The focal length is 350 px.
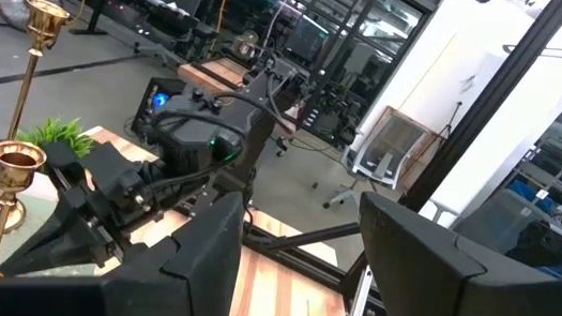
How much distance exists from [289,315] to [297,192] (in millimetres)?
2661

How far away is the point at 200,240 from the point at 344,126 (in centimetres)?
277.5

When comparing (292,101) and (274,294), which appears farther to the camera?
(274,294)

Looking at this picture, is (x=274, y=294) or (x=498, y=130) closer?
(x=274, y=294)

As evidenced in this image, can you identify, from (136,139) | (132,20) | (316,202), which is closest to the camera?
(136,139)

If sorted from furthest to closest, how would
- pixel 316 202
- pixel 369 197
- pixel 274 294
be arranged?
pixel 316 202 → pixel 274 294 → pixel 369 197

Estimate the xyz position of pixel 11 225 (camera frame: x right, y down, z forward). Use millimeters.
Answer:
(-296, 74, 369)

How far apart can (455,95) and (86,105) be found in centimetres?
368.9

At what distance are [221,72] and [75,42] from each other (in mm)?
2754

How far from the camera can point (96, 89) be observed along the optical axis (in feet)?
10.642

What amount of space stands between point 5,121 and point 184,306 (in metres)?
2.812

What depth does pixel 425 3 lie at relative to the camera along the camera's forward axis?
4.118 meters

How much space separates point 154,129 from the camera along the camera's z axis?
33.4cm

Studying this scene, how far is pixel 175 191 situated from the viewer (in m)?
0.366

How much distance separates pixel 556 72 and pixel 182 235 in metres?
4.331

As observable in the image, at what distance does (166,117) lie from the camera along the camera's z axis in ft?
1.097

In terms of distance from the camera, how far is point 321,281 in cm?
85.8

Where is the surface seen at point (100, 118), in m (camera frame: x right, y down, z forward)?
(-1.502, -0.328, 2.812)

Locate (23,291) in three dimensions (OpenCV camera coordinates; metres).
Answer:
(-0.026, 0.014, 0.034)

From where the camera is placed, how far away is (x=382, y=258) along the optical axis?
0.090 metres

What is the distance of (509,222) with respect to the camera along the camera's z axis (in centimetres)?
227.4

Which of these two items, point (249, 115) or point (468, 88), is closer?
point (249, 115)

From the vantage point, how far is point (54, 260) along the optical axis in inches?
12.08
